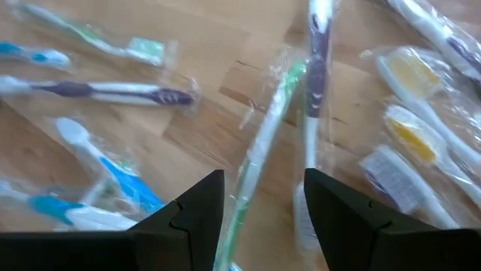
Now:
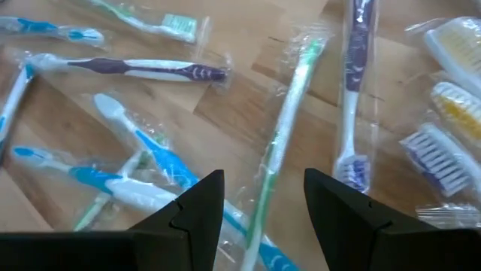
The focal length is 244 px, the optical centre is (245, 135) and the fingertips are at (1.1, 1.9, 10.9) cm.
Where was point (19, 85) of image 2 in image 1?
out of view
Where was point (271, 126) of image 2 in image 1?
[242, 149]
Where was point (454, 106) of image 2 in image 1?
[403, 129]
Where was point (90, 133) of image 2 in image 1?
[52, 159]
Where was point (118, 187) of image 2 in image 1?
[79, 216]
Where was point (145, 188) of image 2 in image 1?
[108, 218]
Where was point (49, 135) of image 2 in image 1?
[8, 162]
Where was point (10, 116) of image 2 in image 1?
out of view
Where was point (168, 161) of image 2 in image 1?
[135, 188]
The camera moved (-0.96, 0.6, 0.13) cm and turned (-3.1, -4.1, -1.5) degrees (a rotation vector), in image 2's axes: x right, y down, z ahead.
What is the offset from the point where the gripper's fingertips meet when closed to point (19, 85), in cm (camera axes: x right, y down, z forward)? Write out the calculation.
Match in image 1: out of view, so can't triangulate
Estimated depth ≈ 22.5 cm
Right of the camera ≈ -21.1 cm
Down from the camera ≈ -4.7 cm
From the fingertips = (right, down, depth) - fingertips = (-21.1, -4.7, 22.5) - (1.1, 1.9, 10.9) = (-22.2, -6.6, 11.6) cm
Between the fingers? no
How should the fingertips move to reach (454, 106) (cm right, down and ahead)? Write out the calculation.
Match in image 1: (403, 129)
Lens distortion: small
Without the rotation = (403, 129) rotated by (3.1, 4.1, 1.5) degrees = (430, 120)
Parallax in x = 430 - 454 = -24 px
Pixels from centre = 430 - 245 = 185 px
Depth = (focal length × move right - pixels from centre × move ahead) / parallax = (244 × (-0.96) - 185 × 0.13) / (-24) = (-234.24 - 24.05) / (-24) = -258.29 / (-24) = 10.8 cm
Right of the camera ≈ 9.4 cm
Down from the camera ≈ -1.3 cm
From the fingertips = (right, down, depth) - fingertips = (9.4, -1.3, 10.8) - (1.1, 1.9, 10.9) = (8.3, -3.2, -0.1) cm
Between the fingers? no
